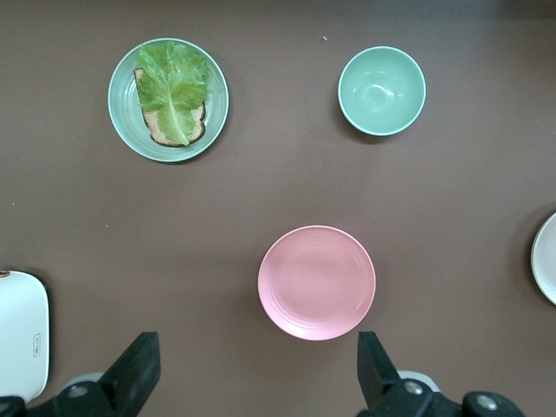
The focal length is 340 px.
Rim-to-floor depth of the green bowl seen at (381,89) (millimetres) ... 30
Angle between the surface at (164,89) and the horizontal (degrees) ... 4
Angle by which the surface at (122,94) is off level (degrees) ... 18
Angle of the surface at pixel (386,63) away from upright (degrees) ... 64
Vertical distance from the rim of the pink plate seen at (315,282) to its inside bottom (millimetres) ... 23
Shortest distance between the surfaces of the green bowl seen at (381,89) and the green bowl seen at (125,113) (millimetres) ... 180
